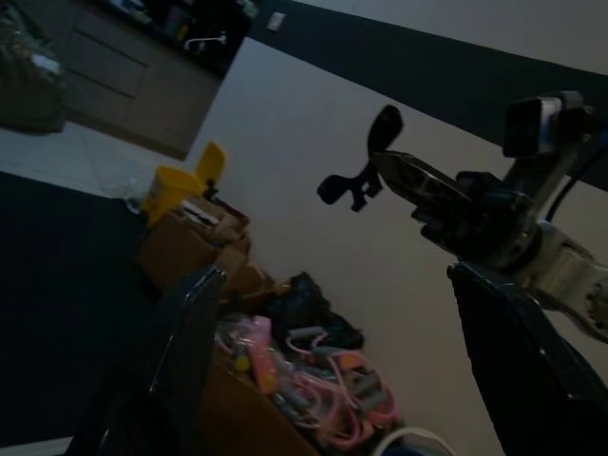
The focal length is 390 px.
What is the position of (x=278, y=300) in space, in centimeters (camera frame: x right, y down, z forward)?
(-7.3, 20.1, 102.3)

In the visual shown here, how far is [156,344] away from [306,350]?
872mm

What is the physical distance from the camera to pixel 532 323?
7.7 centimetres

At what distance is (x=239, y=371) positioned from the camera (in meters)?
0.780

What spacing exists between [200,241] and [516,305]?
115.3cm

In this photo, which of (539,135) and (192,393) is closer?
(192,393)

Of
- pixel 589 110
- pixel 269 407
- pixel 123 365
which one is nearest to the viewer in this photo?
pixel 123 365

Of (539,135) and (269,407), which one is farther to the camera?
(269,407)

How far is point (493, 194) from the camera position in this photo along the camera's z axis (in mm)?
262

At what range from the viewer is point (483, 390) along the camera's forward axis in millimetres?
88

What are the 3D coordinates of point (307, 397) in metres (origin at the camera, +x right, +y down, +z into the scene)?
(0.002, 0.357, 0.793)

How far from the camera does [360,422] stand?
812 millimetres

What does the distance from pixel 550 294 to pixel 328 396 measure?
62.7 centimetres

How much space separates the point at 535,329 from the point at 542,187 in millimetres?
228

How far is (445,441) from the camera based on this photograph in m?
0.862

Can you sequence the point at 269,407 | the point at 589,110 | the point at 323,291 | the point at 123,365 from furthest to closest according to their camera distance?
the point at 323,291, the point at 269,407, the point at 589,110, the point at 123,365

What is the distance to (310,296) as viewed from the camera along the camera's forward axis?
3.338 feet

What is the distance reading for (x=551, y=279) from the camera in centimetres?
27.9

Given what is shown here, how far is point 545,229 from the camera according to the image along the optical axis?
0.270m

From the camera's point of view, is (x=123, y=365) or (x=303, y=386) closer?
(x=123, y=365)

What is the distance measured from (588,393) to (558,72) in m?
0.995

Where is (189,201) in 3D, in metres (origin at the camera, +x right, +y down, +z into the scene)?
(-0.384, -0.076, 1.268)

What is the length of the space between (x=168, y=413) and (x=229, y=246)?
3.842 ft
